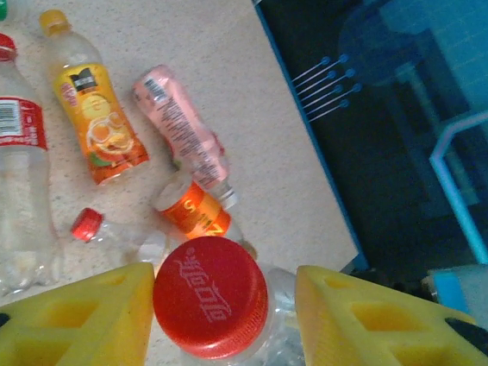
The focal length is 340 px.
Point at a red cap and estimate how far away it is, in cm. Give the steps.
Pixel: (209, 292)
Edge pixels: (168, 255), (254, 340)
Size in the image = √((254 - 168)² + (340 - 255)²) = 121 px
Actual size ≈ 3.1 cm
Depth = focal length · actual size / size in the image = 340 · 3.1 / 121 = 8.7 cm
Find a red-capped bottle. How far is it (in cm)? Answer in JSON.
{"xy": [19, 255], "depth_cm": 29.0}
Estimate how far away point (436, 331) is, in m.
0.058
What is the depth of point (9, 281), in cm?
28.7
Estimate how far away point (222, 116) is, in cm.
58.4
